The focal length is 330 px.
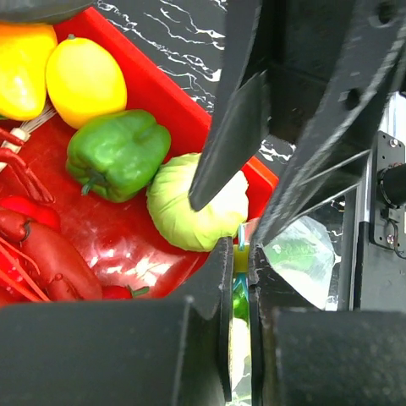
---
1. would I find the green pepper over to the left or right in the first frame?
Left
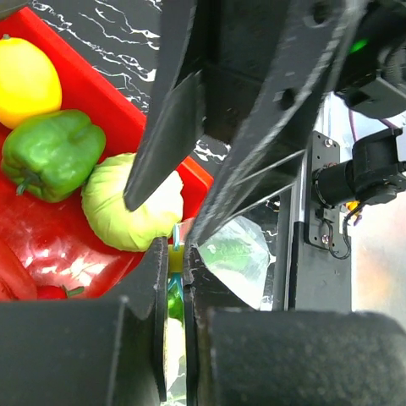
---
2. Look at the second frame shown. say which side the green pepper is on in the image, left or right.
Left
